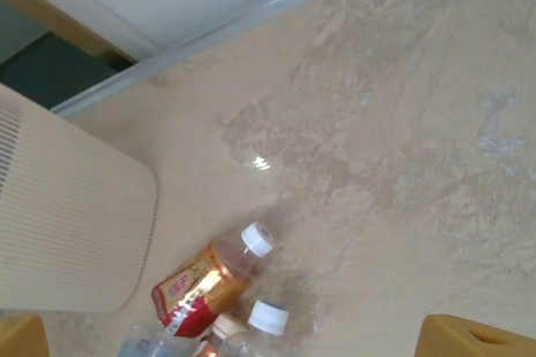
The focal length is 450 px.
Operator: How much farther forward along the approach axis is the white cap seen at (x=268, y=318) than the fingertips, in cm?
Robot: Around 21.1 cm forward.
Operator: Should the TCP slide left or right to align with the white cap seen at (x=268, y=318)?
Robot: That's right.
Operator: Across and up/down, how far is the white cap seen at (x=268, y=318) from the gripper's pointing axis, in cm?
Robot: You'd move 3.0 cm right and 20.3 cm down.
